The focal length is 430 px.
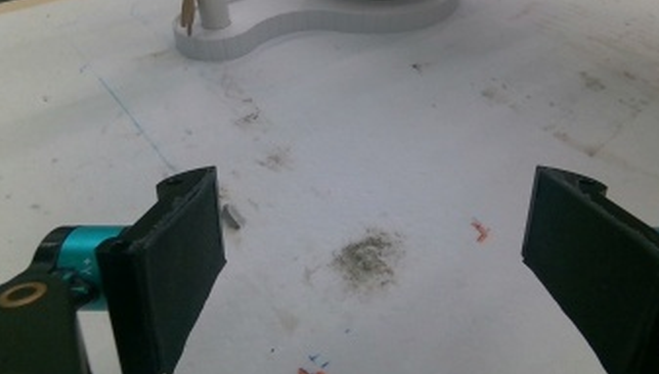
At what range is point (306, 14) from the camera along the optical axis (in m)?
0.311

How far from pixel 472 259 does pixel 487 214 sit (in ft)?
0.094

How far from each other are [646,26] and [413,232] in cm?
30.6

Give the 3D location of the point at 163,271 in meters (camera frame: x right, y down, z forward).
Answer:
(-0.029, 0.015, 0.075)

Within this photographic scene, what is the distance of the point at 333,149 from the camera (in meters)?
0.229

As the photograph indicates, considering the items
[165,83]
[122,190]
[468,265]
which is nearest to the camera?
[468,265]

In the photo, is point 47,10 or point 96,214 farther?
point 47,10

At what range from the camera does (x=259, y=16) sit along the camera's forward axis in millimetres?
302

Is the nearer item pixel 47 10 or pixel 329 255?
pixel 329 255

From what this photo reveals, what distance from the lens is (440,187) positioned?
0.696ft

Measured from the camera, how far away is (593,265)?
0.266 feet

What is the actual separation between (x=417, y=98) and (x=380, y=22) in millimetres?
85

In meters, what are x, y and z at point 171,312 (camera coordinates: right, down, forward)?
(-0.029, 0.023, 0.077)

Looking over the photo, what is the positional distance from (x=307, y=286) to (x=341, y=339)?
0.084 ft

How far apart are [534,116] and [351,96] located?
11.2 centimetres

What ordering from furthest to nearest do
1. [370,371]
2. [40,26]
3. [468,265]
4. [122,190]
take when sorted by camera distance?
[40,26] → [122,190] → [468,265] → [370,371]

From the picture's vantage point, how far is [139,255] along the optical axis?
6.8cm

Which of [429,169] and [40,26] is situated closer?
[429,169]

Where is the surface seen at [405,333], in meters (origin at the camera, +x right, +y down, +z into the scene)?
(0.029, 0.056, 0.160)

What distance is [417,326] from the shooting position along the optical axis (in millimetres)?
162

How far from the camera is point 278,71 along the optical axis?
0.281 meters

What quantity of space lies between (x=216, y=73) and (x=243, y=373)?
19.4cm

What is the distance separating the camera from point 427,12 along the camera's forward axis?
1.055 ft
